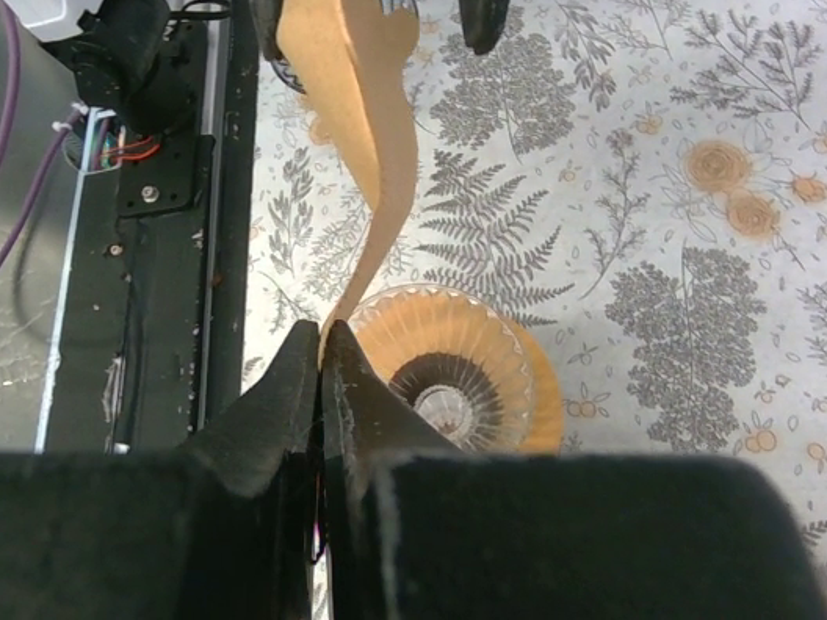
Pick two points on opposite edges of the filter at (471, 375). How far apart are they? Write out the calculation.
Actual span ≈ 9.6 cm
Endpoints: (379, 293), (529, 427)
Apparent span = √((529 − 379)² + (427 − 293)²) = 201 px
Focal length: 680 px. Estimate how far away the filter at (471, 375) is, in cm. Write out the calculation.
Distance = focal length × actual span ÷ apparent span = 680 × 9.6 ÷ 201 = 32.5 cm
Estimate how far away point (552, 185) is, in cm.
47.9
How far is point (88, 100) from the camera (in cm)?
52.2
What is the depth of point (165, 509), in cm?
3.2
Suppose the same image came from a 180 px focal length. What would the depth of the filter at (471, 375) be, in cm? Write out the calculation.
Distance = focal length × actual span ÷ apparent span = 180 × 9.6 ÷ 201 = 8.6 cm
